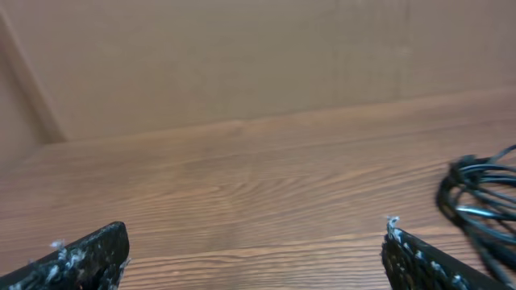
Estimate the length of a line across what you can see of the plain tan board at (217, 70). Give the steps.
Physical size ≈ 81.8 cm
Edges: (31, 70), (398, 70)
Size in pixels = 398 - 31 = 367 px
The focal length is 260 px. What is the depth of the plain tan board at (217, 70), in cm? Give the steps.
Depth = focal length × physical size / size in pixels = 260 × 81.8 / 367 = 58.0 cm
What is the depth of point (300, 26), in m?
0.54
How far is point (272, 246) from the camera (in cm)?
29.8
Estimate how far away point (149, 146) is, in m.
0.57
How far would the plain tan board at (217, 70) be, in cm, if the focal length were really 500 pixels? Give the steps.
Depth = focal length × physical size / size in pixels = 500 × 81.8 / 367 = 111.4 cm
